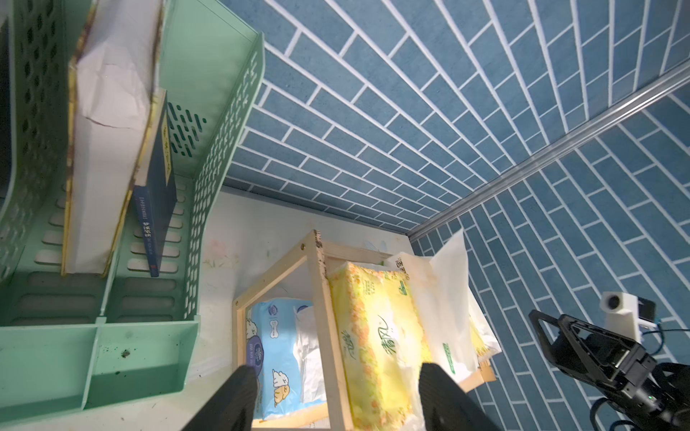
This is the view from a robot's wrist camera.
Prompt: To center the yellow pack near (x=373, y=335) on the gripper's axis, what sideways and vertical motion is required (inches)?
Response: right by 1.2 in; down by 3.0 in

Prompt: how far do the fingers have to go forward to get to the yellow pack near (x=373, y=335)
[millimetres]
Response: ~80 mm

